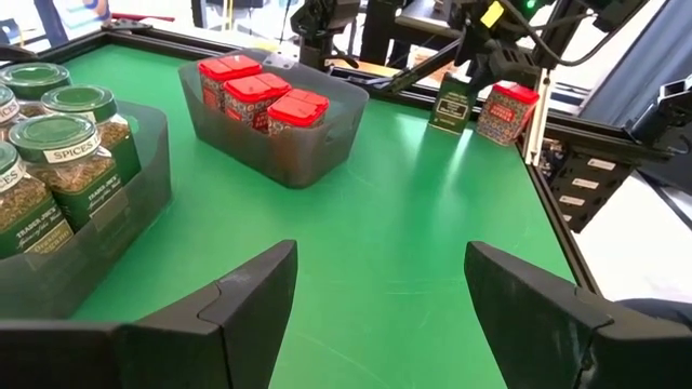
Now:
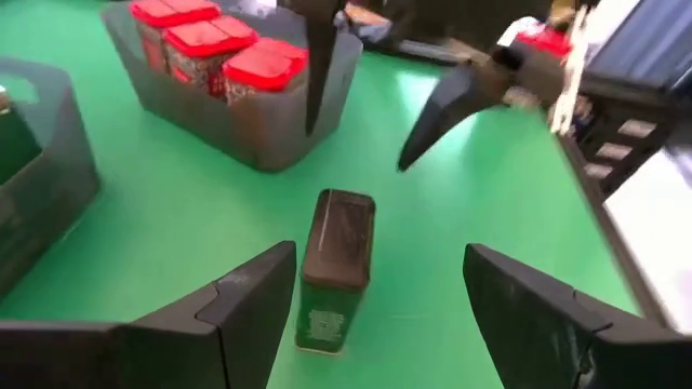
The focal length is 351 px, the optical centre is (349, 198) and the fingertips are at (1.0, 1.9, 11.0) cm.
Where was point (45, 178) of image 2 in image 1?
[139, 189]
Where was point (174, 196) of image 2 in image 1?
[224, 204]
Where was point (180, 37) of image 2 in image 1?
[236, 87]
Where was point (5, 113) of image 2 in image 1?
[127, 139]
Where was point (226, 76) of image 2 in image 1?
[269, 116]
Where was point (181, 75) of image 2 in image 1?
[234, 114]
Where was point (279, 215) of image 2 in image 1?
[301, 223]
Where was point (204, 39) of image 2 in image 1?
[254, 89]
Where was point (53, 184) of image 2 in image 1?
[141, 194]
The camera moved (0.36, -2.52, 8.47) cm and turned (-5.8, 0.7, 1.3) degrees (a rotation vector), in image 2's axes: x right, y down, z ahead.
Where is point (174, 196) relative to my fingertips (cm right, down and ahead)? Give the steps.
Match in image 1: (224, 204)
Lens distortion: small
Without the rotation = (224, 204) rotated by (5.8, -0.7, -1.3) degrees = (219, 171)
Disparity in x = 219 - 174 = 45 px
Pixels from centre = 219 - 349 = -130 px
Depth = (focal length · move right - pixels from centre · move ahead) / disparity = (351 · 0.36 - (-130) · 8.47) / 45 = (126.36 - (-1101.1)) / 45 = 1227.46 / 45 = 27.3 cm
Right of the camera = (x - centre x) · depth / focal length = (174 - 349) · 27.3 / 351 = -13.6 cm
Down from the camera = (y - centre y) · depth / focal length = (196 - 198) · 27.3 / 351 = -0.2 cm
Offset = (right, down, depth) - fingertips = (-13.6, -0.2, 27.3) - (1.0, 1.9, 11.0) = (-14.6, -2.1, 16.3) cm
Between the fingers? no
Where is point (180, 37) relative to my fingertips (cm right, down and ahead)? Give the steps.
Match in image 1: (236, 87)
Lens distortion: small
Without the rotation = (236, 87) rotated by (5.8, -0.7, -1.3) degrees = (224, 49)
Disparity in x = 224 - 180 = 44 px
Pixels from centre = 224 - 349 = -125 px
Depth = (focal length · move right - pixels from centre · move ahead) / disparity = (351 · 0.36 - (-125) · 8.47) / 44 = (126.36 - (-1058.75)) / 44 = 1185.11 / 44 = 26.9 cm
Right of the camera ≈ -13.1 cm
Down from the camera ≈ -12.5 cm
Offset = (right, down, depth) - fingertips = (-13.1, -12.5, 26.9) - (1.0, 1.9, 11.0) = (-14.1, -14.4, 15.9) cm
Between the fingers? no
